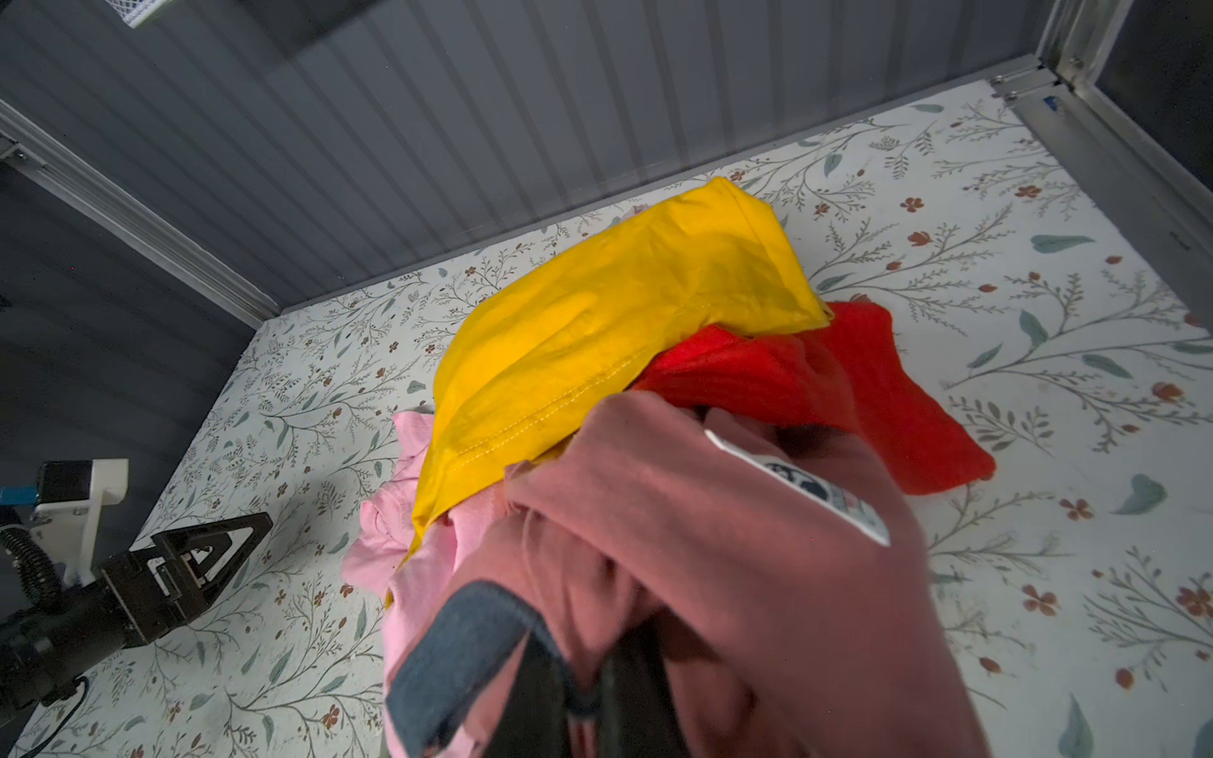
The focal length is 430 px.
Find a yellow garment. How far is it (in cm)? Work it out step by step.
Position in the image: (553, 345)
Edge pixels: (434, 430), (786, 239)
Size in the image = sqrt((786 - 434)^2 + (430 - 239)^2) = 400 px
Physical size ≈ 27.1 cm
Distance = focal length * physical size / size in the image = 430 * 27.1 / 400 = 29.1 cm
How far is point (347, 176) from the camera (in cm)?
60.8
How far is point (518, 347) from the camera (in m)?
0.30
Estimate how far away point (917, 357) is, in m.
0.31
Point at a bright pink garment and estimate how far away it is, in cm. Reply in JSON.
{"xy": [373, 570], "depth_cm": 38.4}
